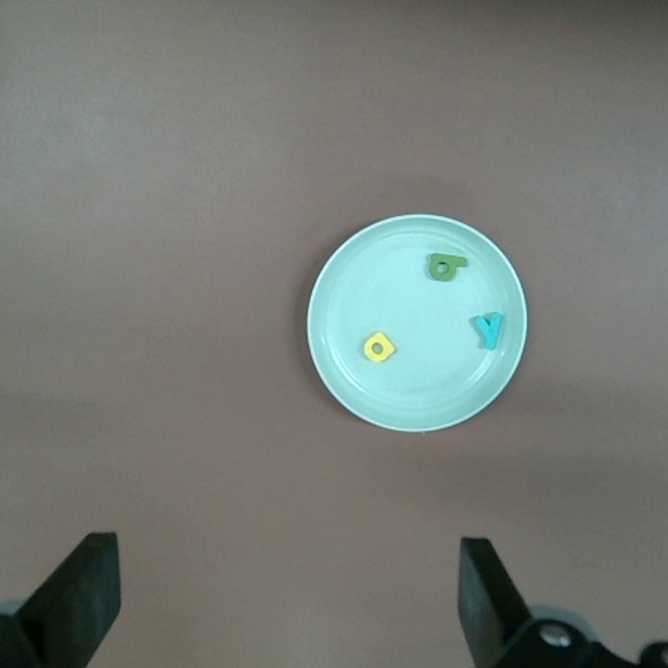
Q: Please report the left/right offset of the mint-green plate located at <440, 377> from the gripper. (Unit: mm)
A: right 117
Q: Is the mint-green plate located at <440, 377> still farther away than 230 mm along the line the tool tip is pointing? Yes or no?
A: Yes
